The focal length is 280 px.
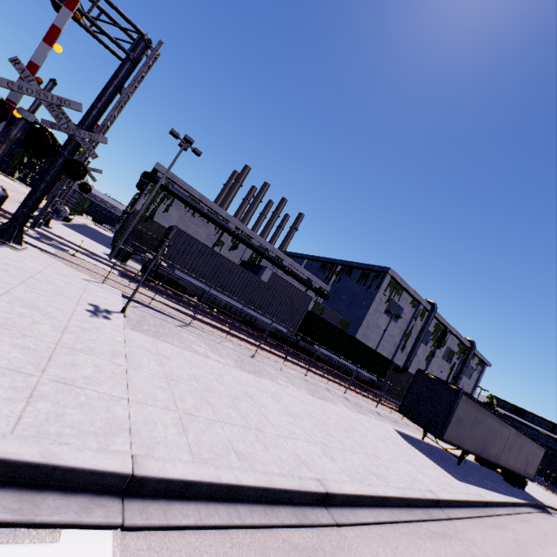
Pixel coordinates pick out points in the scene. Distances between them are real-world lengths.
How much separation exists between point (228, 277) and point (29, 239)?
10.7 m

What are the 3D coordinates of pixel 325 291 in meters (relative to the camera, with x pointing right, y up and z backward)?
(8.02, -2.13, -47.09)

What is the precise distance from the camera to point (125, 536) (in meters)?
2.77

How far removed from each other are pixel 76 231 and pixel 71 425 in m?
28.2

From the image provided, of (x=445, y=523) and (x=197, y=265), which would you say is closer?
(x=445, y=523)

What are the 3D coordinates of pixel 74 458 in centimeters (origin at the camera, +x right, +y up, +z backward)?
(-216, -190, -295)

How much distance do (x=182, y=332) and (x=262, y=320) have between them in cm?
1021

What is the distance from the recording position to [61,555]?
92.7 inches

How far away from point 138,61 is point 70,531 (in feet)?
43.8

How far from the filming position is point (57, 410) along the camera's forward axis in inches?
138

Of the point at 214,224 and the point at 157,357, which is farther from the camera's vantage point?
the point at 214,224

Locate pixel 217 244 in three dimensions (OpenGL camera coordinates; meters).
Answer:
(-7.89, 4.31, -35.81)

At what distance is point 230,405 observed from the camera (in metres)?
6.54

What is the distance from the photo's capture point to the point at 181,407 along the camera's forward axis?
5203 mm

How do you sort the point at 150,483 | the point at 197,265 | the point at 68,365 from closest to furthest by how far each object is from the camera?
the point at 150,483 → the point at 68,365 → the point at 197,265

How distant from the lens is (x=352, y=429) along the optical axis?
10.6 m

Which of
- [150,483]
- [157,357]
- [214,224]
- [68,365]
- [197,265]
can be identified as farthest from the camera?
[214,224]

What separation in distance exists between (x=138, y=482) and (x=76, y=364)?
8.29 ft

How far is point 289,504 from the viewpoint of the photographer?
14.9ft

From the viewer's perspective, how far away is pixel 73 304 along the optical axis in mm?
7355

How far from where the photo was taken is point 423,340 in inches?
1861

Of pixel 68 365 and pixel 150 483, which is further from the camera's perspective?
pixel 68 365

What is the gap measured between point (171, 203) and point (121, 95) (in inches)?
971
